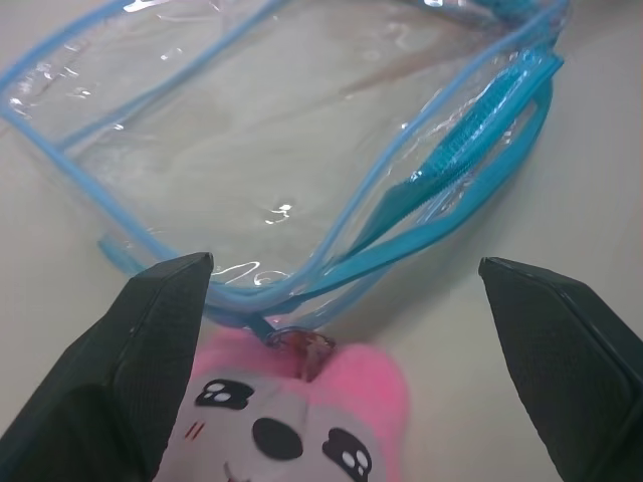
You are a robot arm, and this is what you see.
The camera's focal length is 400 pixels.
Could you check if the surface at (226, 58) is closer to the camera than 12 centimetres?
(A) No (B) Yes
(A)
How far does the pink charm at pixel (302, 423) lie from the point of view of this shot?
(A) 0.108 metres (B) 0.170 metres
(A)
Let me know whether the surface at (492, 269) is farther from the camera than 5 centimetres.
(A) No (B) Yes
(B)
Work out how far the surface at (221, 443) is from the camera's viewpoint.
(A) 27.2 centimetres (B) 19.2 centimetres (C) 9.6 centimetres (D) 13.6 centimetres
(C)
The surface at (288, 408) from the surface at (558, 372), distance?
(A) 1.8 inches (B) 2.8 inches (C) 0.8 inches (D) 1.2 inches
(B)
